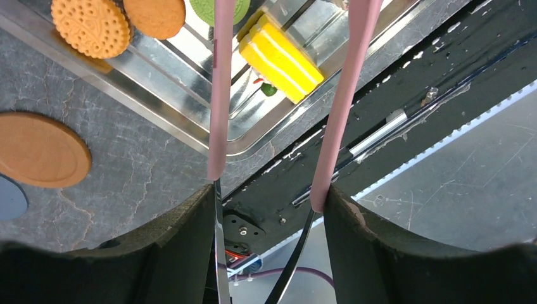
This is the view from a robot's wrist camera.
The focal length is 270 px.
Prompt: If I push the round wooden coaster at <45, 156> from its left side, will it move toward the centre or away from the centre of the photo?
Response: toward the centre

Prompt: For someone standing in front of the camera and facing it, is the orange biscuit at <90, 20> to their right or left?
Response: right

Prompt: If this photo were flipped horizontally, left to right, would the orange biscuit at <90, 20> be on the right or left side of the yellow cake at <267, 50>?
Response: right

